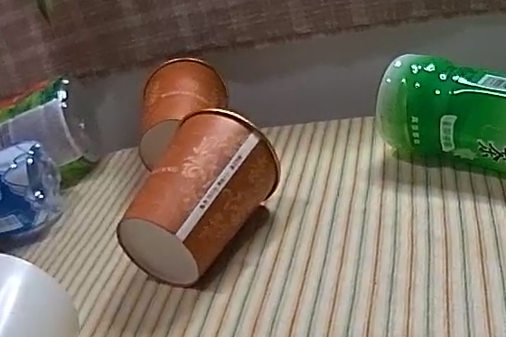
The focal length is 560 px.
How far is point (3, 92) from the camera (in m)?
0.476
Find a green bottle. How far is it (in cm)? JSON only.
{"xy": [494, 120], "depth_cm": 30.8}
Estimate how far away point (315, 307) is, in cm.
27.1
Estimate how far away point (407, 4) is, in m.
0.414
